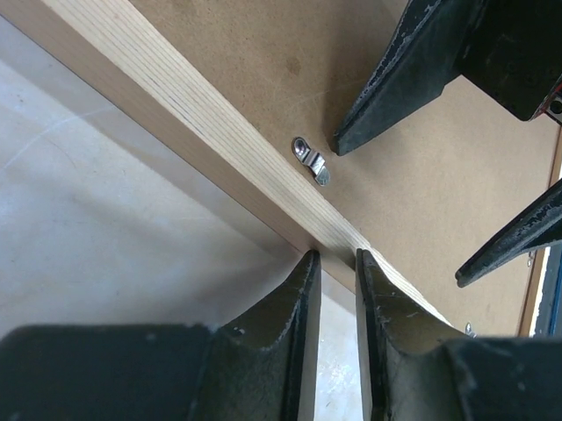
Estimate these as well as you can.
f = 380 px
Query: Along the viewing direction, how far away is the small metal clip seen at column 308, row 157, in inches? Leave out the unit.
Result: 5.5
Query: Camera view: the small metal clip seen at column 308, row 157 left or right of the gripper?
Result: left
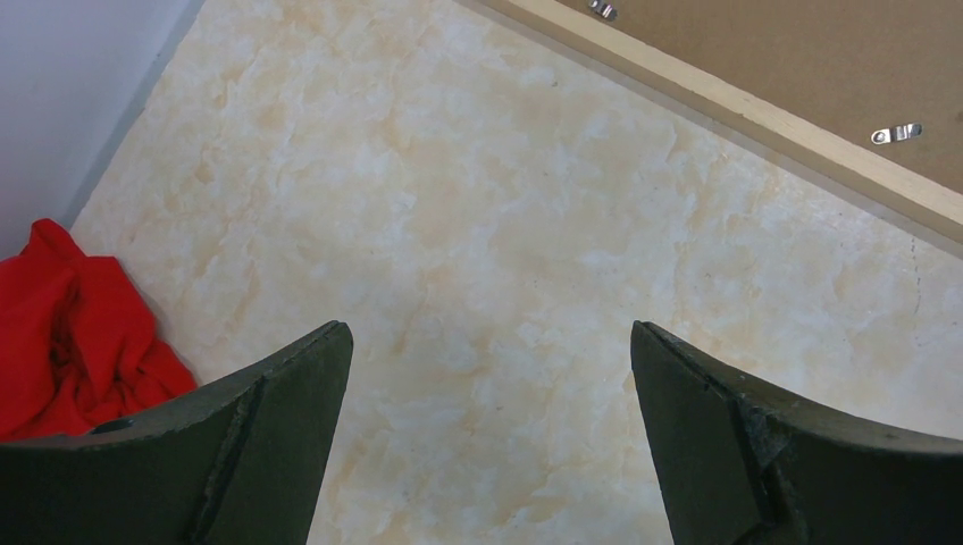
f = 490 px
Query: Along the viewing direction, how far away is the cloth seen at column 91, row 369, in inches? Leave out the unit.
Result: 13.5
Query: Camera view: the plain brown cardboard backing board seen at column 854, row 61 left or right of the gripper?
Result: right
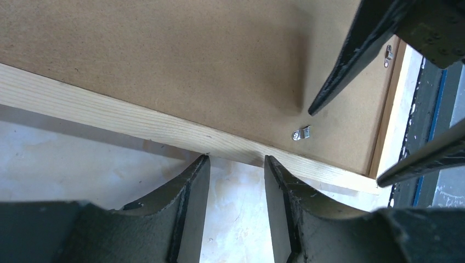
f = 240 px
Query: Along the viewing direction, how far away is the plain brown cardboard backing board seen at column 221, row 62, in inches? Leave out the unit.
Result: 5.7
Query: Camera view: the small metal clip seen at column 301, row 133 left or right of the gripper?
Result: right
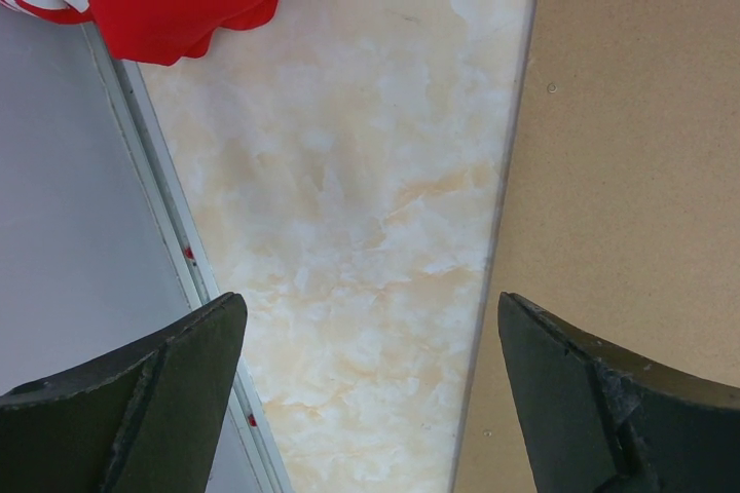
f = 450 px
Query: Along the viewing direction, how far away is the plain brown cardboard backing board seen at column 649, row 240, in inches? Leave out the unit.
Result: 8.7
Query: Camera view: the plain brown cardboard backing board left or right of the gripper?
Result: right
